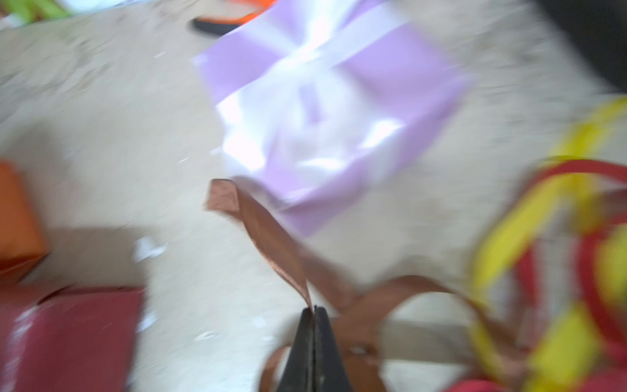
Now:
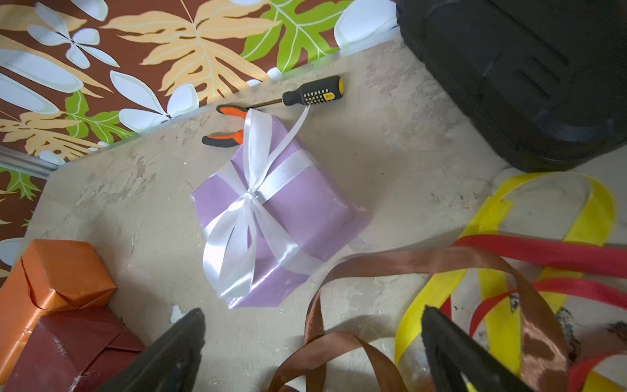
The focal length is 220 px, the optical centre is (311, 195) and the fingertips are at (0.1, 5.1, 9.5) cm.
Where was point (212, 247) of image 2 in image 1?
[245, 119]
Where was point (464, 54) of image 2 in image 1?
out of view
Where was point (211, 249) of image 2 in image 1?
[243, 123]
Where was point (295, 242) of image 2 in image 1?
[392, 121]
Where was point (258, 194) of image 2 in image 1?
[324, 53]
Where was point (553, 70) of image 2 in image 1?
out of view
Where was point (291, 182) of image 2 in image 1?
[382, 39]
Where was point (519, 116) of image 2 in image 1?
out of view
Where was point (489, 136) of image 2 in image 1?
[592, 49]
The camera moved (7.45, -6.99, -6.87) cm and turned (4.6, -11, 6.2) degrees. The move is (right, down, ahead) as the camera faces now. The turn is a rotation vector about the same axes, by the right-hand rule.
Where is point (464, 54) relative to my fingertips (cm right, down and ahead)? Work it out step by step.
Match in image 1: out of view, so can't triangulate
Depth ≈ 19.6 cm
Right of the camera ≈ 13.7 cm
Down from the camera ≈ -11.7 cm
From the fingertips = (right, down, depth) - fingertips = (13.7, -11.7, 19.6) - (0.1, 5.1, 9.5) = (13.6, -16.8, 10.1) cm
Between the fingers? no
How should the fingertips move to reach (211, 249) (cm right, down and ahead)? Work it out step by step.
Match in image 1: (243, 123)
Lens distortion: small
Without the rotation = (243, 123) rotated by (-4.6, 11, -6.2) degrees = (282, 150)
Disparity in y = 150 - 249 = -99 px
Pixels from centre = 150 - 195 = -45 px
Depth = (focal length × move down - pixels from centre × move ahead) / disparity = (220 × (-6.99) - (-45) × (-6.87)) / (-99) = (-1537.8 - 309.15) / (-99) = -1846.95 / (-99) = 18.7 cm
Right of the camera ≈ -8.6 cm
Down from the camera ≈ 4.3 cm
From the fingertips = (right, down, depth) - fingertips = (-8.6, 4.3, 18.7) - (0.1, 5.1, 9.5) = (-8.7, -0.8, 9.2) cm
Between the fingers? no
